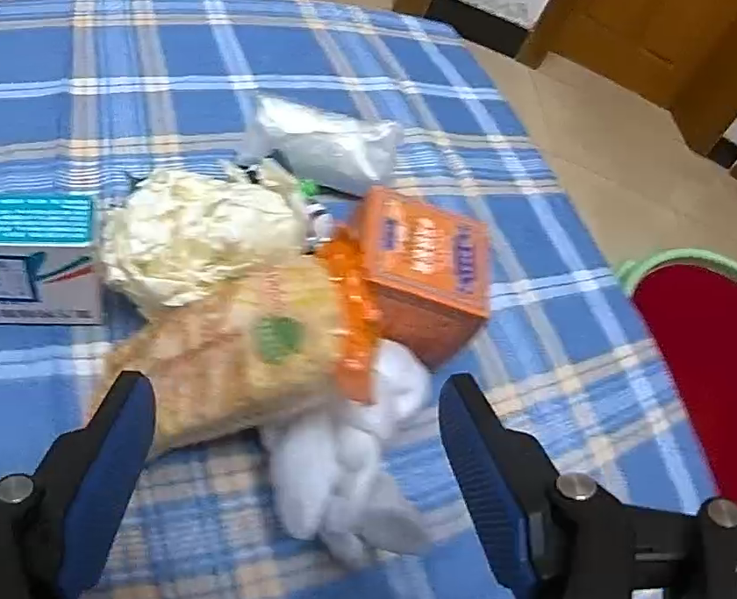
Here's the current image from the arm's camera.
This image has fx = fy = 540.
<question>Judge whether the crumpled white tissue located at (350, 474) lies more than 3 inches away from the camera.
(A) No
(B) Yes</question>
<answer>(B)</answer>
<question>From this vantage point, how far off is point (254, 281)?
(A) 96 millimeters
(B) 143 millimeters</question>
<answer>(B)</answer>
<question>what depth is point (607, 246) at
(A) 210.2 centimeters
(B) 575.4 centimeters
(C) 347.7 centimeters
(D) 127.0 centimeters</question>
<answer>(D)</answer>
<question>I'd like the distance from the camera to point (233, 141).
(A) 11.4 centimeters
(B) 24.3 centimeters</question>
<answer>(B)</answer>
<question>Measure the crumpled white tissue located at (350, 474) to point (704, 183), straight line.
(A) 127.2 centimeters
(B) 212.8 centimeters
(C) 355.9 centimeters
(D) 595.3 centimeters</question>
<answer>(B)</answer>
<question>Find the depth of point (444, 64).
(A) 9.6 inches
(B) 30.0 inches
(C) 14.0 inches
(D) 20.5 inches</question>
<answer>(C)</answer>
